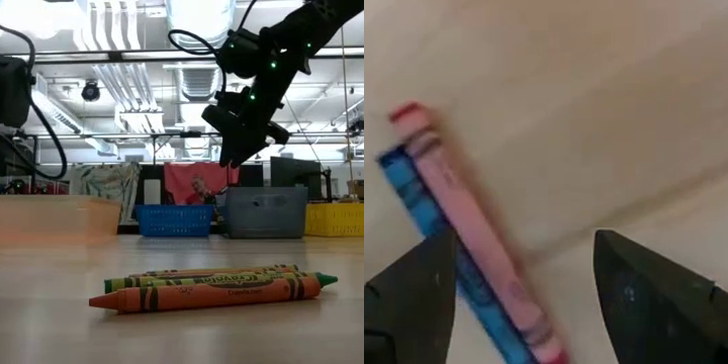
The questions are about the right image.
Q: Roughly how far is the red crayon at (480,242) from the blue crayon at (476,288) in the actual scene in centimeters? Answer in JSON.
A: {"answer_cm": 1.3}
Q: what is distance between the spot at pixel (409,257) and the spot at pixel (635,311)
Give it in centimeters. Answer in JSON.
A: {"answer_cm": 4.5}
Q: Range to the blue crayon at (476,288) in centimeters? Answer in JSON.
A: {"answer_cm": 12.1}
